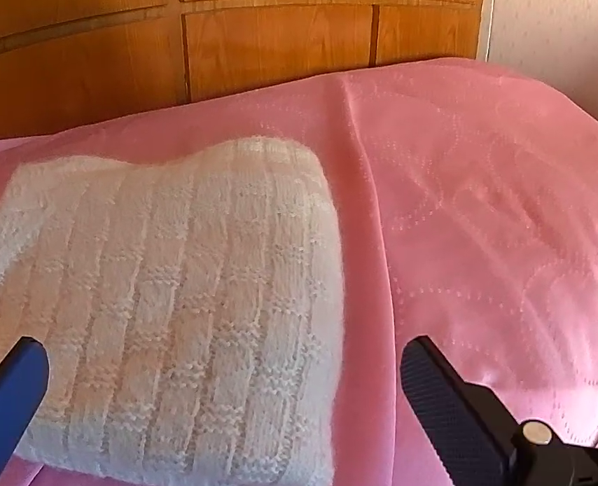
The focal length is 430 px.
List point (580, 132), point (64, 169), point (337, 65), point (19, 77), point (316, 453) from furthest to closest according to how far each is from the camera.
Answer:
1. point (337, 65)
2. point (580, 132)
3. point (19, 77)
4. point (64, 169)
5. point (316, 453)

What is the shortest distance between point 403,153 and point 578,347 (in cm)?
28.0

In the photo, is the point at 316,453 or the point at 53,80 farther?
the point at 53,80

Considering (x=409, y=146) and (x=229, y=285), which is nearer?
(x=229, y=285)

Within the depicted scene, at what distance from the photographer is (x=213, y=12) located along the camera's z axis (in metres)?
0.56

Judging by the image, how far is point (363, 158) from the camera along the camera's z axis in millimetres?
431

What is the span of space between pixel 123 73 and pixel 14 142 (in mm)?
184

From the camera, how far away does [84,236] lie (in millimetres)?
226

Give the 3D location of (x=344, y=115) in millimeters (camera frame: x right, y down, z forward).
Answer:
(60, -155, 517)

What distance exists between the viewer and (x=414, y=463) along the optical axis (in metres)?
0.20

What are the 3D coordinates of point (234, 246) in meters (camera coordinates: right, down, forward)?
(-0.035, 0.002, 0.231)

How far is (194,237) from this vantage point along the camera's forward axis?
233 mm

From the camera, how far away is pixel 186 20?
0.55m

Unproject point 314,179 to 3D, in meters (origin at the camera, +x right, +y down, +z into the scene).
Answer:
(0.011, -0.043, 0.292)

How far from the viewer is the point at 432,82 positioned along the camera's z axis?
0.64 metres

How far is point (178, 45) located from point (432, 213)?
435mm

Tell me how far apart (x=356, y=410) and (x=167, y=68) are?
1.784 feet

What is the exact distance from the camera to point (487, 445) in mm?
72

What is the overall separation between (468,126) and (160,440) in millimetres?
524

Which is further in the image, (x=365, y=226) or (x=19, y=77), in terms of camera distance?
(x=19, y=77)

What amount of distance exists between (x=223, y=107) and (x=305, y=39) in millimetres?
240

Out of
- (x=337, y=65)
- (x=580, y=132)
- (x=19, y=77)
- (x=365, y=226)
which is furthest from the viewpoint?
(x=337, y=65)

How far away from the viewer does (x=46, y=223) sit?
0.23m
